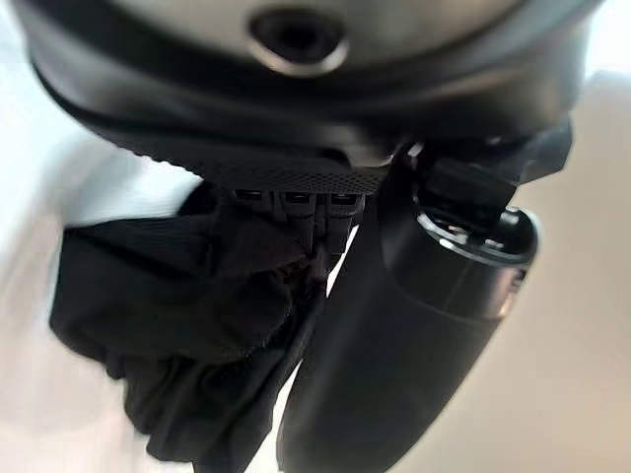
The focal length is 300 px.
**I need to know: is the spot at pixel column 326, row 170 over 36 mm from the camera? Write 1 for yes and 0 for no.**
1

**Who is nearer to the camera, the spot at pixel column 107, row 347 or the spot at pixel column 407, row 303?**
the spot at pixel column 407, row 303

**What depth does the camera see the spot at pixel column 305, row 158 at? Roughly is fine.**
67 mm

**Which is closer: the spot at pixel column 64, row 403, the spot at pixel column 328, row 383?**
the spot at pixel column 328, row 383

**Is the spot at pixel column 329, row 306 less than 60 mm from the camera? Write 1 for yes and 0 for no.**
0

